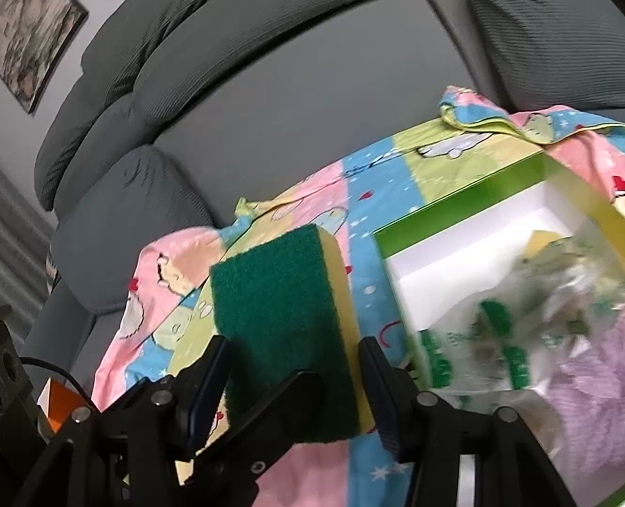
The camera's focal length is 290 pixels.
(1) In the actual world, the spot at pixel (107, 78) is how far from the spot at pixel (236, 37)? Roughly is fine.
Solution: Approximately 418 millimetres.
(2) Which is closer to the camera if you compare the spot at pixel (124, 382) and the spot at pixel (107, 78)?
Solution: The spot at pixel (124, 382), I think.
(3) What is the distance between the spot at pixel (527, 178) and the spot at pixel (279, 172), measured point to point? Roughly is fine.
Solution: ~535 millimetres
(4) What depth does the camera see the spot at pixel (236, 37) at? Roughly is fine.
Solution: 460 millimetres from the camera.
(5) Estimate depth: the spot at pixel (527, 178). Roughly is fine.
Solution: Roughly 217 millimetres from the viewpoint.
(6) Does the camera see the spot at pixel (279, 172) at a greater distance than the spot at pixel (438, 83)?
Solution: Yes.
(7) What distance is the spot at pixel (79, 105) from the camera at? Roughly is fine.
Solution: The depth is 581 millimetres.
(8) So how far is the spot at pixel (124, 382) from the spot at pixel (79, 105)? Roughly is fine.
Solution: 824 millimetres or so.
